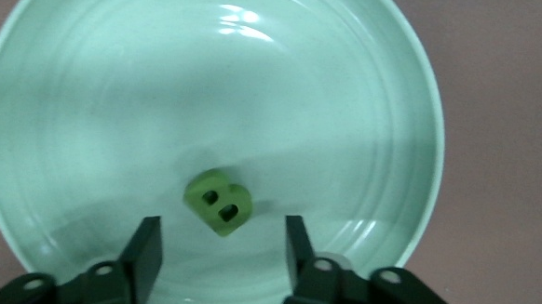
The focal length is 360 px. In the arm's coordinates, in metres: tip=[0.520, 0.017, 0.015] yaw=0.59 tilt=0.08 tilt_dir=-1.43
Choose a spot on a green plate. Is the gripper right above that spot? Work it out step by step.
Green plate: at (189, 45)
Going straight down, the gripper lands at: (223, 222)
Offset right in the picture ≈ -0.014 m
Offset up in the picture ≈ 0.084 m
Picture right, in the arm's axes = (cos(yaw), sin(yaw)) = (cos(0.59), sin(0.59)) = (0.831, 0.556)
Picture up, in the arm's axes = (-sin(yaw), cos(yaw)) = (-0.556, 0.831)
Move = offset right * picture right + offset up * picture up = -0.014 * (0.831, 0.556) + 0.084 * (-0.556, 0.831) = (-0.058, 0.062) m
New position = tip + move = (0.520, 0.017) + (-0.058, 0.062) = (0.462, 0.079) m
Length of the move = sqrt((-0.058)^2 + 0.062^2) = 0.085 m
Lined up (within 0.02 m)? 0.085 >= 0.02, so no
